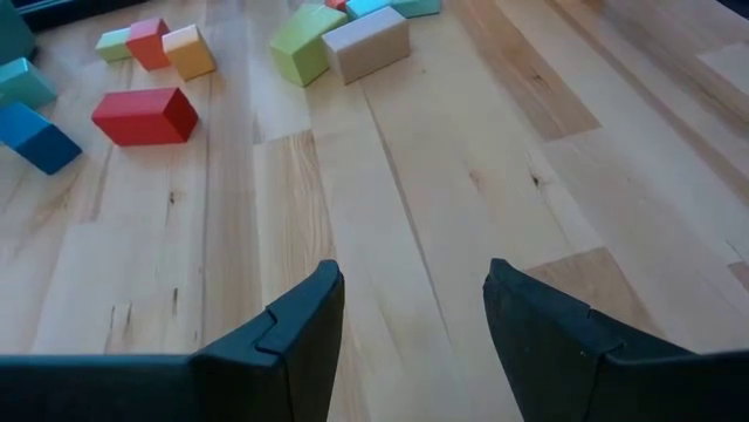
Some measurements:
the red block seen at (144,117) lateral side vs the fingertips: Left.
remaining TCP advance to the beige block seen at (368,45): 0.208 m.
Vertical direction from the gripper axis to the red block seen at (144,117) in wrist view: Up.
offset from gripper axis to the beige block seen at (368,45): 0.018 m left / 0.078 m up.
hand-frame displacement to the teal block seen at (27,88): 0.321 m left / 0.047 m up / 0.252 m forward.
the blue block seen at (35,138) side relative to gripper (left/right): Left.
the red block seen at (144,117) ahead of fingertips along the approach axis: 0.178 m.
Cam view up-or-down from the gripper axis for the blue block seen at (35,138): Up.
